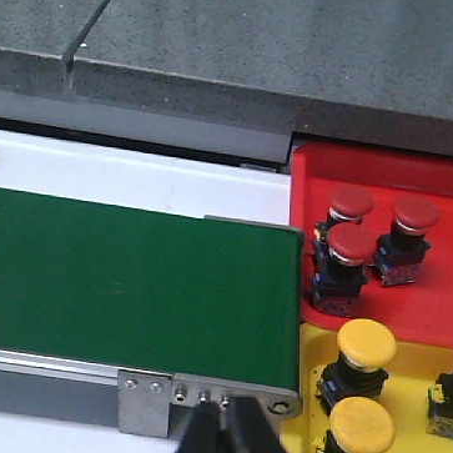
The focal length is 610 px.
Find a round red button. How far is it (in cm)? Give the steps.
Pixel: (352, 241)
Edge pixels: (328, 231), (372, 253)
Apparent span = sqrt((372 - 328)**2 + (253 - 231)**2) = 49 px
Actual span ~ 3.7 cm
Depth = focal length * actual span / apparent span = 610 * 3.7 / 49 = 46.1 cm
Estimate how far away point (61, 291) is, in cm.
40.8
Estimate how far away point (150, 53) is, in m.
0.60
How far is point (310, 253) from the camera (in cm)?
55.4
